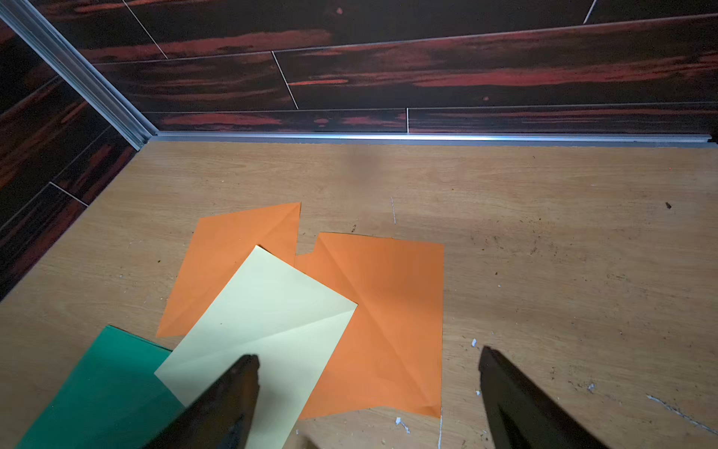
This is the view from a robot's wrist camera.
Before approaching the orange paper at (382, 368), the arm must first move 20 mm to the right and 177 mm down.
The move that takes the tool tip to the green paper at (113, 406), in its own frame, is 307 mm to the left, 235 mm down and 116 mm forward.
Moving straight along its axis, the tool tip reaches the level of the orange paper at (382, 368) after 123 mm.
